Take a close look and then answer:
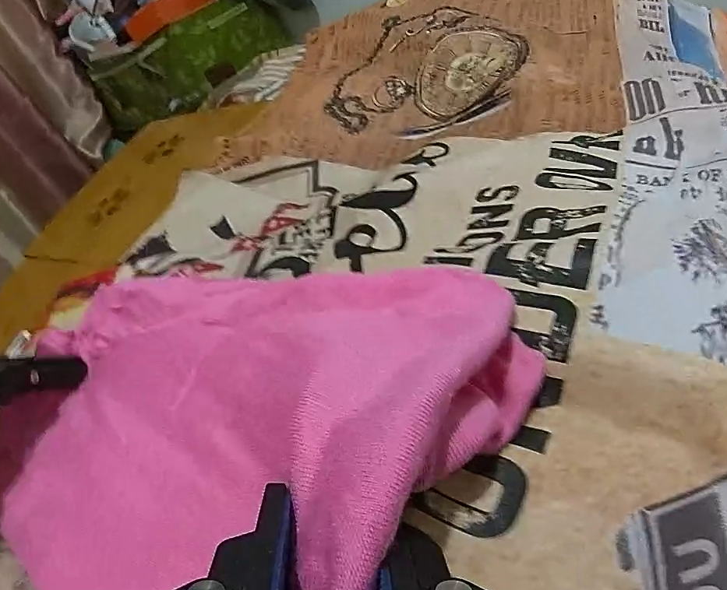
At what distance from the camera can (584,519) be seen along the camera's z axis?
0.111 m

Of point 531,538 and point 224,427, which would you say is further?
point 224,427

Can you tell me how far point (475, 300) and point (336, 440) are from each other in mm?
65

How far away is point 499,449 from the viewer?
136 mm

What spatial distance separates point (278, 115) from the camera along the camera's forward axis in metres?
0.507

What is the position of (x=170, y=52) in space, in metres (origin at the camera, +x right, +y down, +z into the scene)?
(-0.529, -0.734, 1.198)

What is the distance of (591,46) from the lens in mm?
392

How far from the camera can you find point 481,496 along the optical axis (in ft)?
0.421

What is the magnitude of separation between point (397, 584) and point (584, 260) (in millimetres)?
138

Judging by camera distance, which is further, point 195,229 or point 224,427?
point 195,229

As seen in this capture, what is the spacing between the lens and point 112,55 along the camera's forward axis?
1257mm

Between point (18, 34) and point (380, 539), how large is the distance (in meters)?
1.920

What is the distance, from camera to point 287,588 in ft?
0.264

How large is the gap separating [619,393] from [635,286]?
0.042 meters

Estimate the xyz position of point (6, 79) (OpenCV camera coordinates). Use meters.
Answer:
(-1.137, -0.798, 1.167)

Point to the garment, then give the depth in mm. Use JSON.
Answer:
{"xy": [243, 399], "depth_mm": 142}

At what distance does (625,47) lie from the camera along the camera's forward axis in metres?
0.377

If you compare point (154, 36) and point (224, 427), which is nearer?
point (224, 427)
